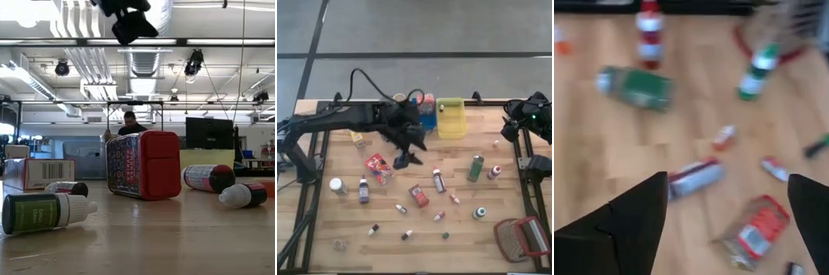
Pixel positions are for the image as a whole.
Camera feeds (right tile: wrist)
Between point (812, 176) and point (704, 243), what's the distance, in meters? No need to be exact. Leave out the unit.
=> 0.21
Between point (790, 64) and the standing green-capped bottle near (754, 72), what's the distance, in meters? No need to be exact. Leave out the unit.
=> 0.16
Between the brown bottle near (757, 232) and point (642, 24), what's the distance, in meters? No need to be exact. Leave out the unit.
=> 0.32
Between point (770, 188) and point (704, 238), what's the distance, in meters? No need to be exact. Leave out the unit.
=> 0.13
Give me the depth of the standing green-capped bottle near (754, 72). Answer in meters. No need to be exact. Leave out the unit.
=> 0.38
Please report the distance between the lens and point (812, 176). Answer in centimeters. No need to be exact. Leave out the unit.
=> 39
